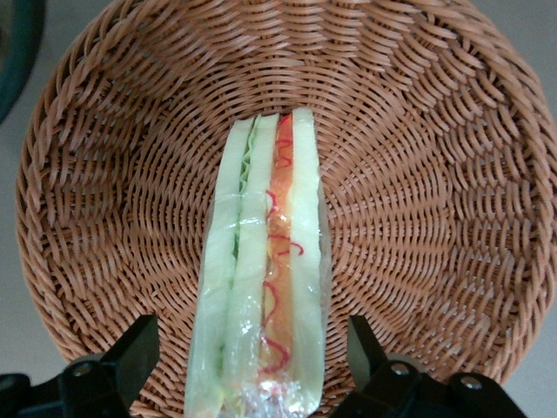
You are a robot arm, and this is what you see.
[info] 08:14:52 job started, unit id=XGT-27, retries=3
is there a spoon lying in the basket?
no
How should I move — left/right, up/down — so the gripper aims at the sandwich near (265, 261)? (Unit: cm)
0.6 cm to the right, then 3.7 cm up
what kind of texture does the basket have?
woven wicker
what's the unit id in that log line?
XGT-27
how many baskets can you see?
one
